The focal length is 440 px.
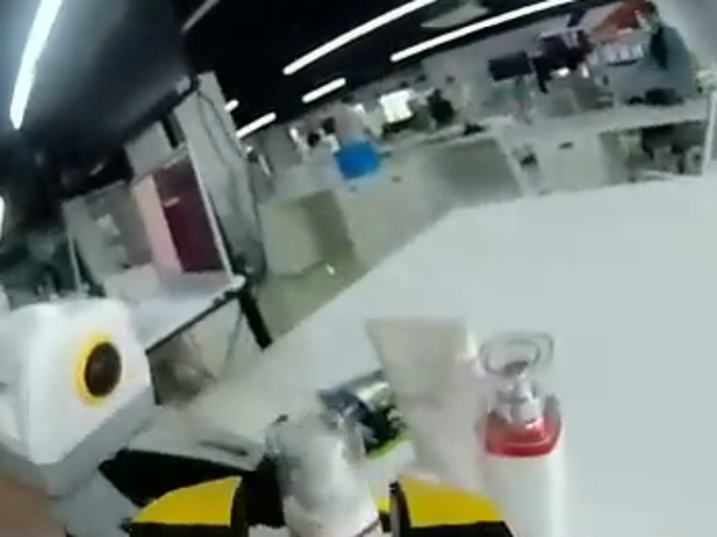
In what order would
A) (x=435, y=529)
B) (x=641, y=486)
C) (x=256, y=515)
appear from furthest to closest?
(x=641, y=486)
(x=256, y=515)
(x=435, y=529)

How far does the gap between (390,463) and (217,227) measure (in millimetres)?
460

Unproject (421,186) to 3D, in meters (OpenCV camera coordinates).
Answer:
(0.391, -0.511, 2.662)

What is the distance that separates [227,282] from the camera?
694mm

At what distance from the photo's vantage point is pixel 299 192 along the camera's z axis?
3538 millimetres

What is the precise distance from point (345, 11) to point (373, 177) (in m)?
2.721

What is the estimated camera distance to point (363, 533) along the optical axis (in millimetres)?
127

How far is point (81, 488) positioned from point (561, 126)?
3.008 meters

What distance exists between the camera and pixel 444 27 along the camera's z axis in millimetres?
4765

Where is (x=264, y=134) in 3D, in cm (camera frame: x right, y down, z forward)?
(-116.0, -170.6, 526.5)

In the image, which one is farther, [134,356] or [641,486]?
[641,486]

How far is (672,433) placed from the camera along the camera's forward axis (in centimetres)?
27.3

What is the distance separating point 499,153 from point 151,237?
161.0 cm

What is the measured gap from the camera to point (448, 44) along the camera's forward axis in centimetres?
487.4

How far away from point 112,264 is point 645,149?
540.0 centimetres

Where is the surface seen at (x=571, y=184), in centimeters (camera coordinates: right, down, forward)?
(117.5, -47.2, 217.5)

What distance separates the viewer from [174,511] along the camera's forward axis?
0.080m

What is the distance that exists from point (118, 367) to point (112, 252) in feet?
17.373

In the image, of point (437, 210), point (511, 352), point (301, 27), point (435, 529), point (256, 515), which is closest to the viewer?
point (435, 529)

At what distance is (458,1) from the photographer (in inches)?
177.27

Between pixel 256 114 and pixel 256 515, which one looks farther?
pixel 256 114

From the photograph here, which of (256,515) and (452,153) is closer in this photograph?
(256,515)

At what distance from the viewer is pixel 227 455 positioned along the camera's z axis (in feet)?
0.576
